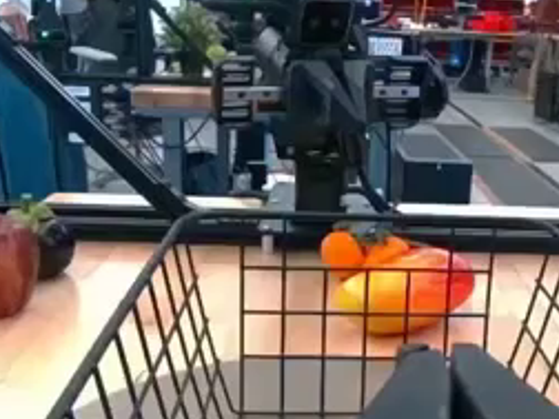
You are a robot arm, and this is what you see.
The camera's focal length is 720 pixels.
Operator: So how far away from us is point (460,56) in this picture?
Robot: 4.83m
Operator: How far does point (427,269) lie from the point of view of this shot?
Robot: 0.56m
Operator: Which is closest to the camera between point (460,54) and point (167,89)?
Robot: Point (167,89)
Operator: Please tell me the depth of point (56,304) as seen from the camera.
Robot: 0.62m
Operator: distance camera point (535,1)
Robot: 4.62m
